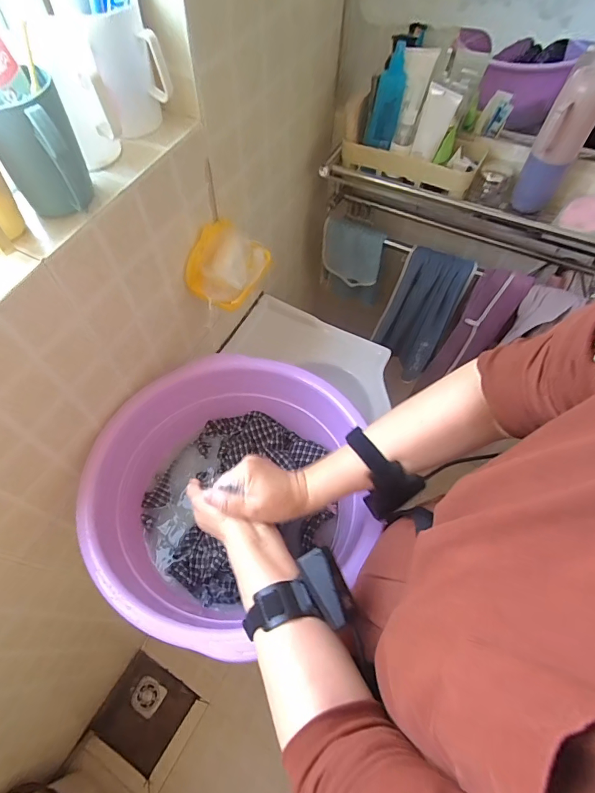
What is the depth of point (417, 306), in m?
0.936
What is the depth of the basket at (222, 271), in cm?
62.8
